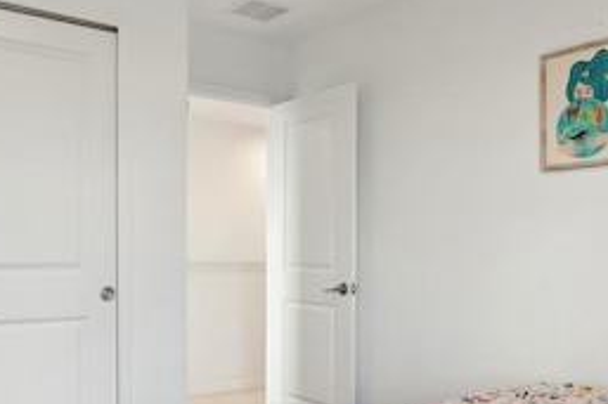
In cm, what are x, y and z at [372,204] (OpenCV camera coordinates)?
(39, 2, 380)

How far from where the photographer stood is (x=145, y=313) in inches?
118

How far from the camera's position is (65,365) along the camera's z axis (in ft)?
9.34

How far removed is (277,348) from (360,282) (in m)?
0.76

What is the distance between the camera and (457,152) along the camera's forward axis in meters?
3.32

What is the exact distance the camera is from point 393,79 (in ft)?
12.2

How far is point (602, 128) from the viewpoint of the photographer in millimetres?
2707

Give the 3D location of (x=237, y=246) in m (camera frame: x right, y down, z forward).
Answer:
(-0.53, 0.39, 5.68)

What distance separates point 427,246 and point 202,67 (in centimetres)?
173

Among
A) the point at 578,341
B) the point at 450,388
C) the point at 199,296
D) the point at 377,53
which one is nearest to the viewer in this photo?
the point at 578,341

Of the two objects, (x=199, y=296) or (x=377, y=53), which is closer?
(x=377, y=53)

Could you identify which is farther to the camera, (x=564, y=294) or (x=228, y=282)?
(x=228, y=282)

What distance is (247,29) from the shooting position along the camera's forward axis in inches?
166

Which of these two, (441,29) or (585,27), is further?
(441,29)

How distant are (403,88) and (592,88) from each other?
3.67 ft

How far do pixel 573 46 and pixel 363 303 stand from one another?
1.74 metres

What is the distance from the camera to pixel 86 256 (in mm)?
2919

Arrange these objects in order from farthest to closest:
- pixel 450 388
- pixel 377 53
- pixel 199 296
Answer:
pixel 199 296
pixel 377 53
pixel 450 388

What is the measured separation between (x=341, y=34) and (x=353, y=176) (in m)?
0.89

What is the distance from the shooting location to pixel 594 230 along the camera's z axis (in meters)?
2.71

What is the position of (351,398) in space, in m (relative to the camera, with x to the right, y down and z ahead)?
(0.26, 1.08, 3.63)

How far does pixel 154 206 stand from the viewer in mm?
3062

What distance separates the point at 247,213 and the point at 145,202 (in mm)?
2725
